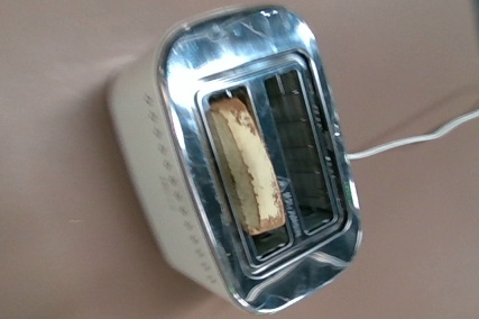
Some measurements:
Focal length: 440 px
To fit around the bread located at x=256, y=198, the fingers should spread 3.2 cm.
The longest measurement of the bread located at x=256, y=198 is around 10.8 cm.
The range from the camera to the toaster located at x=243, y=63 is 33.7 cm.
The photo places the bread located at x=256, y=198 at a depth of 33.5 cm.
